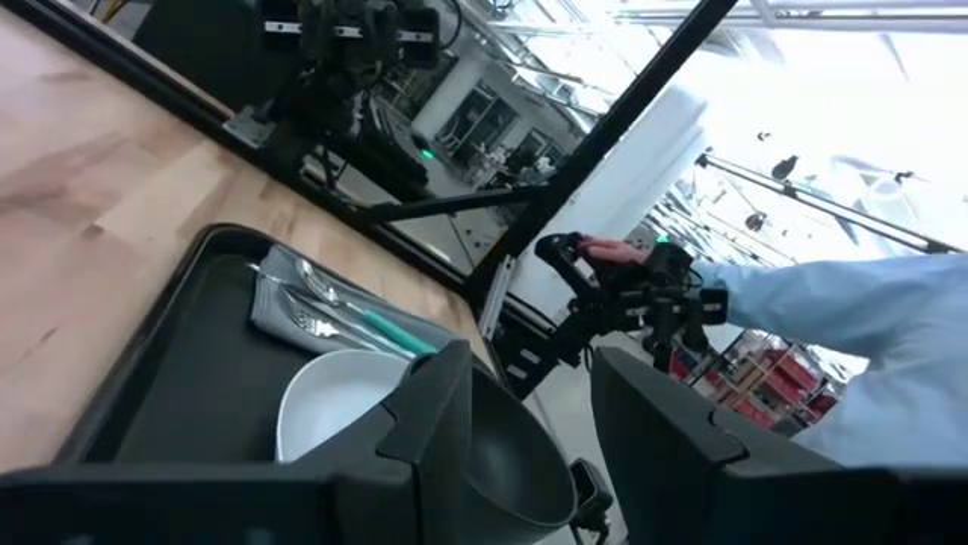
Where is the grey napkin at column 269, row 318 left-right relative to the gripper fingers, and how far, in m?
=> 0.174 left
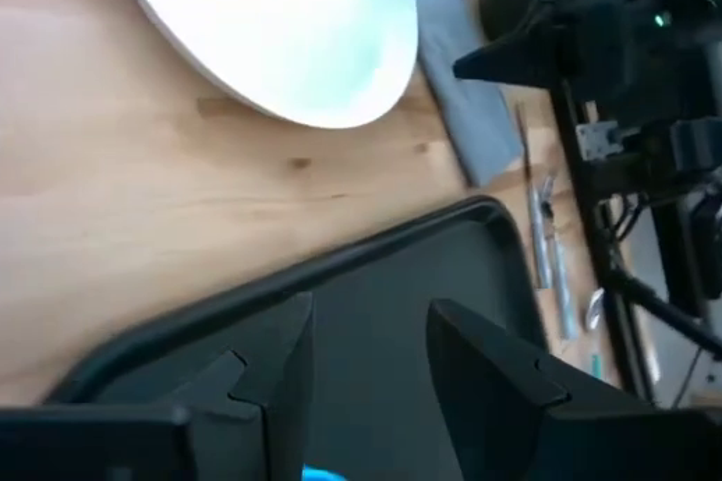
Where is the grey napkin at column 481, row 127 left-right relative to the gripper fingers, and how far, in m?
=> 0.145 right
